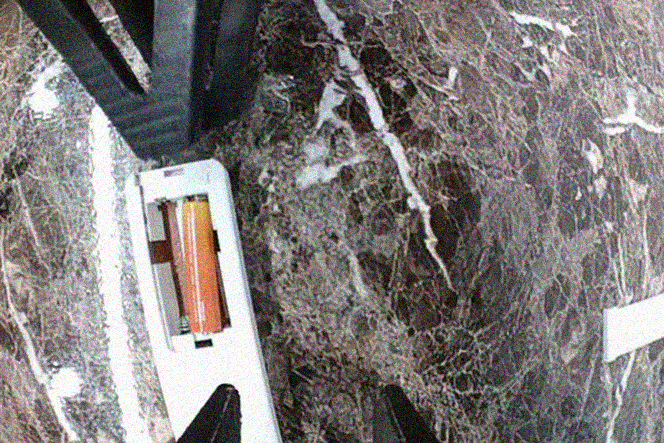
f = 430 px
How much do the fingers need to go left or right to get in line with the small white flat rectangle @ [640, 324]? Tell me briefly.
Maybe 166 millimeters right.

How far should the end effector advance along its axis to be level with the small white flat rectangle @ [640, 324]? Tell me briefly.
55 millimeters in the pointing direction.

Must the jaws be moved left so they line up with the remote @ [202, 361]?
yep

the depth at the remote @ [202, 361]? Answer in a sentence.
I'd say 129 millimeters.

